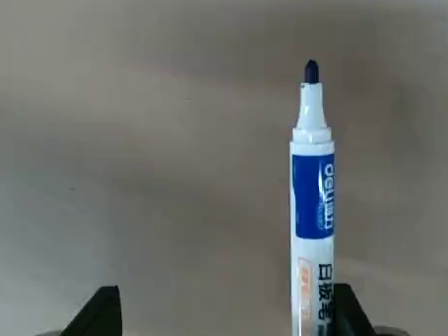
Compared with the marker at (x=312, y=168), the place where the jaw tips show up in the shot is lower.
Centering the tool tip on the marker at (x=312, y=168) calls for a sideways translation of 2.8 centimeters to the right.
